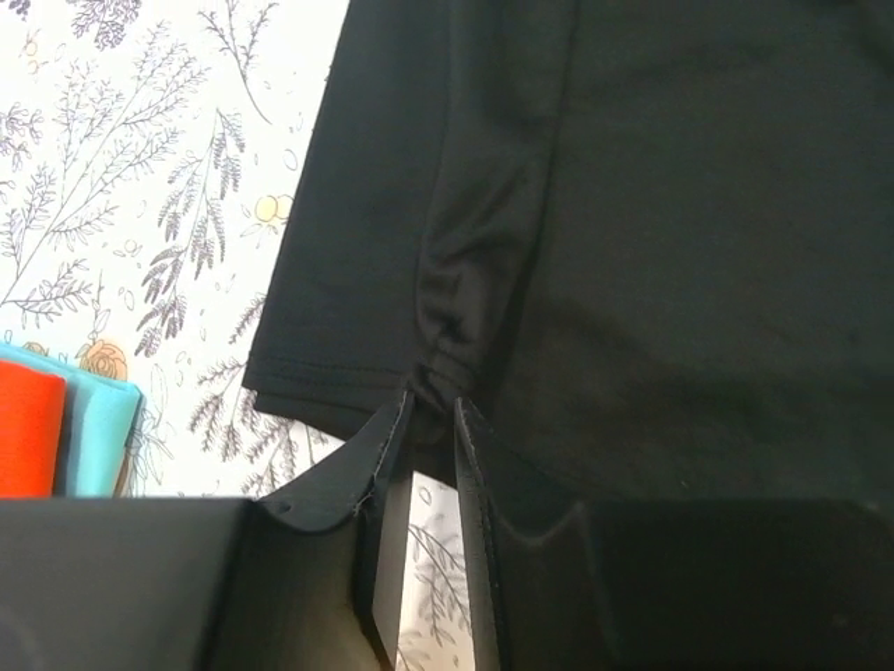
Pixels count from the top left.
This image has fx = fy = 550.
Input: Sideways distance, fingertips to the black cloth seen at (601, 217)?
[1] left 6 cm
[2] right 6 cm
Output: 2
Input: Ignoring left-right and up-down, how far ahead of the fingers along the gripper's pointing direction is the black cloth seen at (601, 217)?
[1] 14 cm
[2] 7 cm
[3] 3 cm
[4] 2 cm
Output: 2
